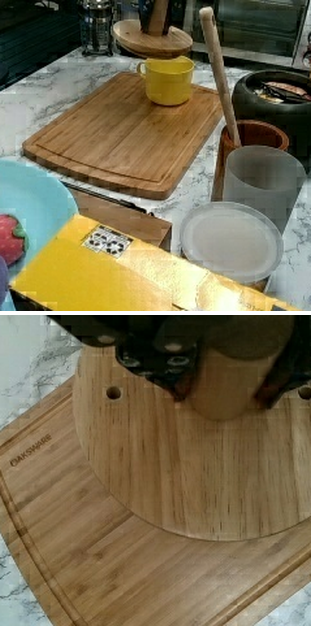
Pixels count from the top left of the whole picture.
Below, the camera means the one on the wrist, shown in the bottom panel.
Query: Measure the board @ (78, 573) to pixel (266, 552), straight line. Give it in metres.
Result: That's roughly 0.169 metres.
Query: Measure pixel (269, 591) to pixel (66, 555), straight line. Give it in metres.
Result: That's roughly 0.183 metres.
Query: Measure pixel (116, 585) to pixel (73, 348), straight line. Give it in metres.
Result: That's roughly 0.263 metres.
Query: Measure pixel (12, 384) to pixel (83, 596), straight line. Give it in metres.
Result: That's roughly 0.249 metres.
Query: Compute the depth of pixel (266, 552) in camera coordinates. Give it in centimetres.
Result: 35.0 centimetres, roughly.
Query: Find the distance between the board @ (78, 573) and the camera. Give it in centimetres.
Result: I'd estimate 36.8 centimetres.
